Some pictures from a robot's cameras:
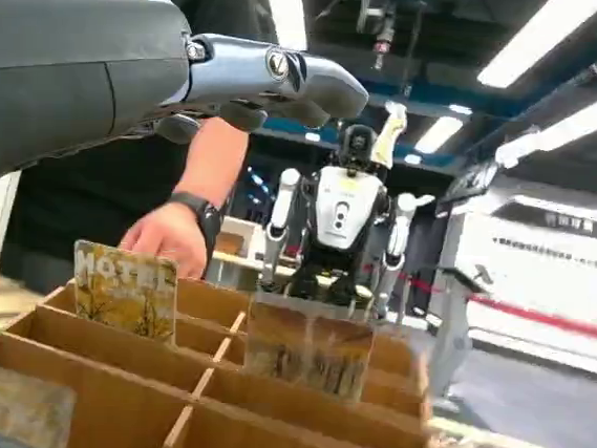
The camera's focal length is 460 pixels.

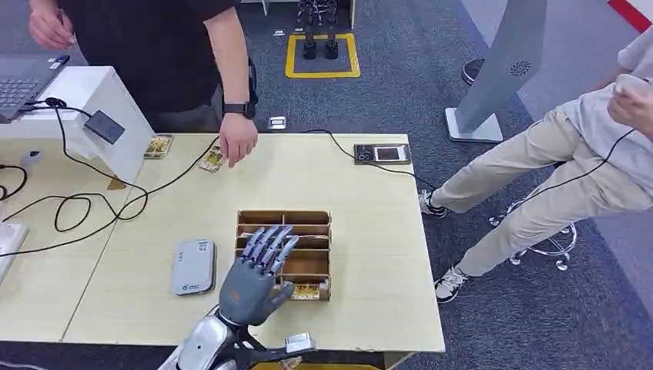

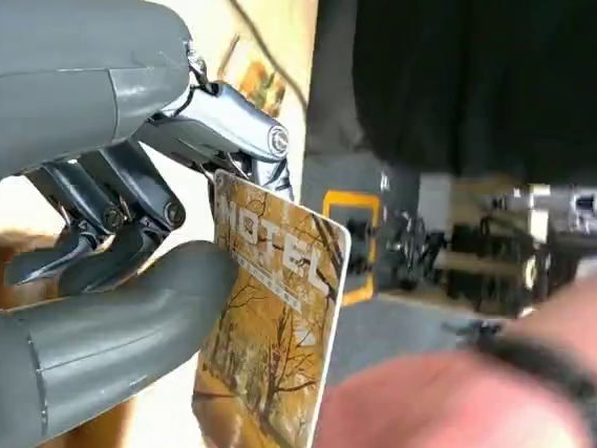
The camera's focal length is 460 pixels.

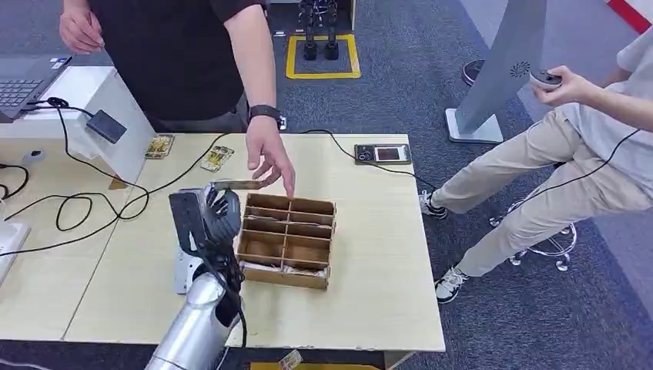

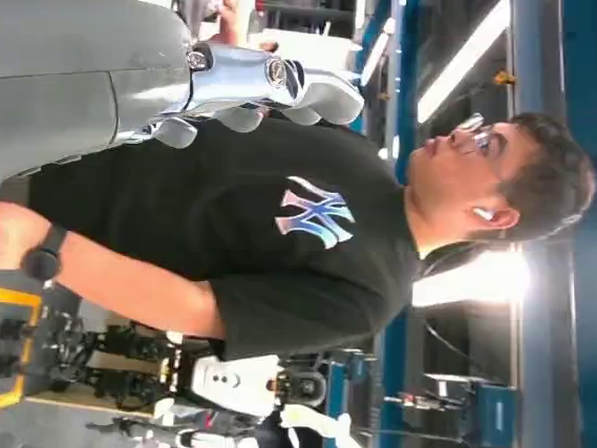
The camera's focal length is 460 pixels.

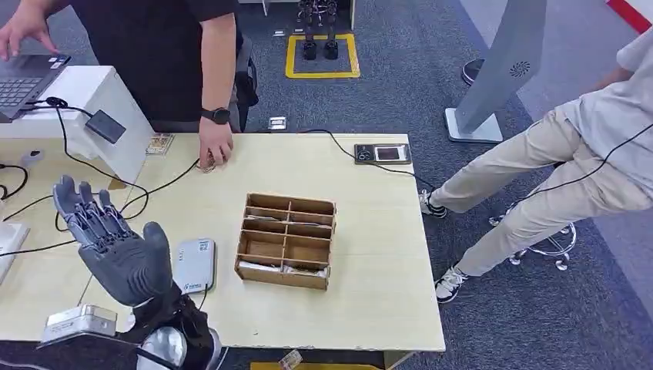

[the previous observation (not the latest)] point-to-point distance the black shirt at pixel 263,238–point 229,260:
6 cm
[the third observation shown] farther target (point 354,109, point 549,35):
Point 354,109
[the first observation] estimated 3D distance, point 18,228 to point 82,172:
14 cm
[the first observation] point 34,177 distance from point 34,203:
4 cm
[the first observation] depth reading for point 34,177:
64 cm
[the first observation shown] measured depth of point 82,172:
64 cm
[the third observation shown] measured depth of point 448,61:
44 cm
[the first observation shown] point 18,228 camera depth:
65 cm
